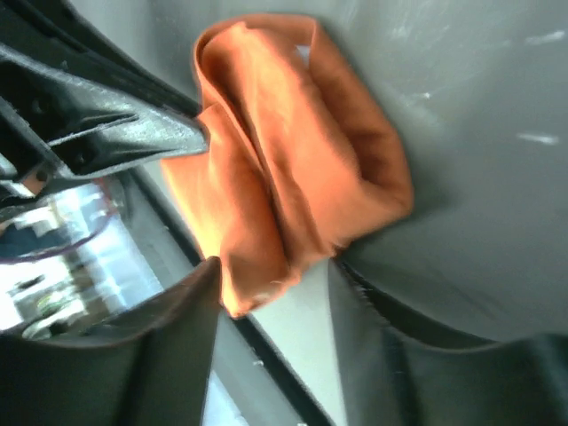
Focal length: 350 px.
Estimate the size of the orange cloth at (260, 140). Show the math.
Real size ≈ 10.2 cm
Edges: (197, 41), (333, 255)
Size in pixels = √((333 − 197)² + (255 − 41)²) = 254 px
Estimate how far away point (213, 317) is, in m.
0.122
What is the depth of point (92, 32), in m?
0.158
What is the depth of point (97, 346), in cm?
5.2
